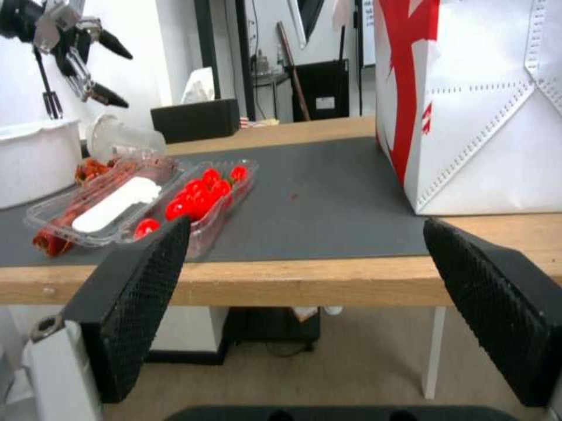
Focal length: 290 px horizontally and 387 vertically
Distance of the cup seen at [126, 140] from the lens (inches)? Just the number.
22.9
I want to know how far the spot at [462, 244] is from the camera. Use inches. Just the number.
3.8
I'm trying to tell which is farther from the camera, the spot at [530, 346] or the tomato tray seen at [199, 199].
tomato tray seen at [199, 199]
